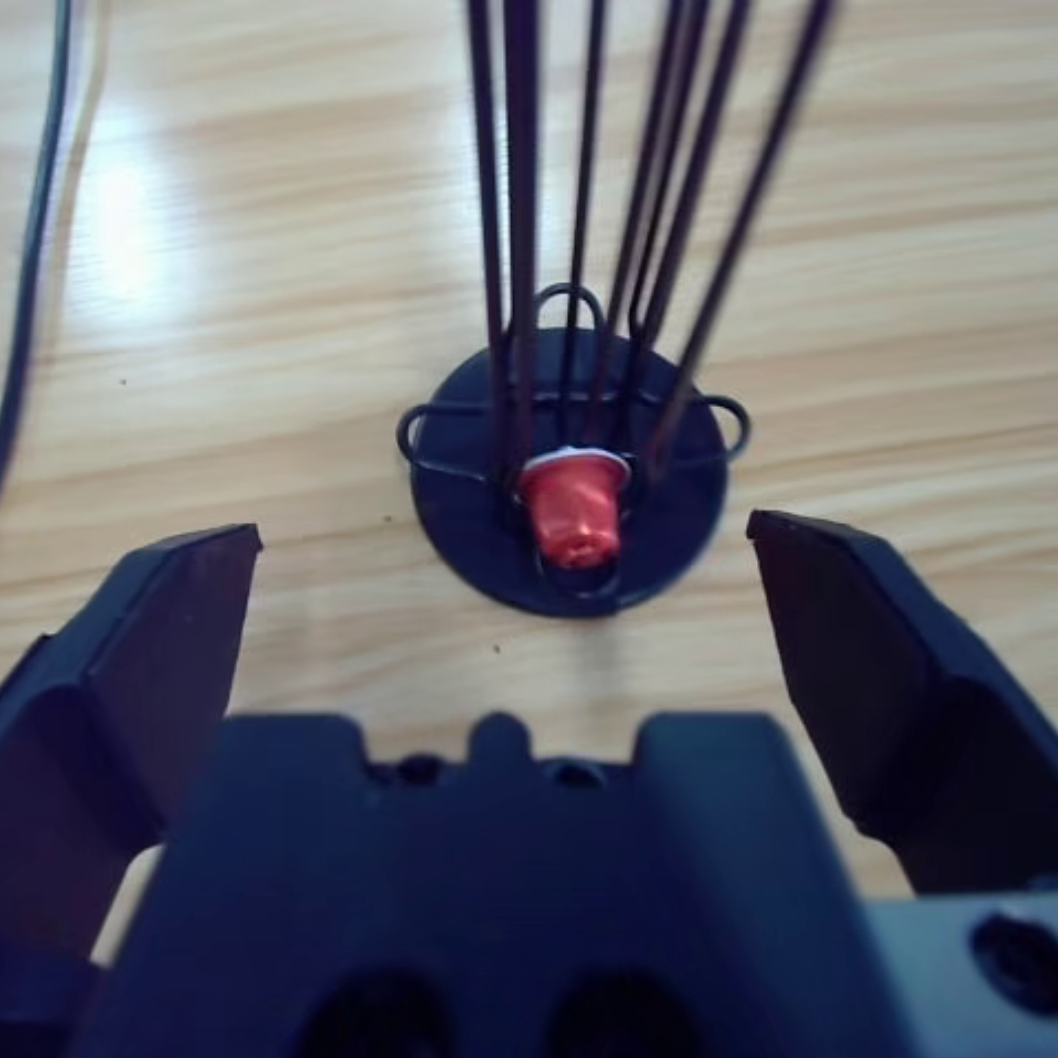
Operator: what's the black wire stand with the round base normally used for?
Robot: Holding coffee capsules
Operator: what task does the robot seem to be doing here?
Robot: It seems to be loading or unloading a coffee capsule at a wire rack.
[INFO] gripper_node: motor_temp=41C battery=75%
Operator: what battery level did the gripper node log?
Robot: The gripper node logged a battery level of 75%.
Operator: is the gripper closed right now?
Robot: No, it's open.
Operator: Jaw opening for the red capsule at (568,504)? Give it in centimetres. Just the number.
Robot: 2.8
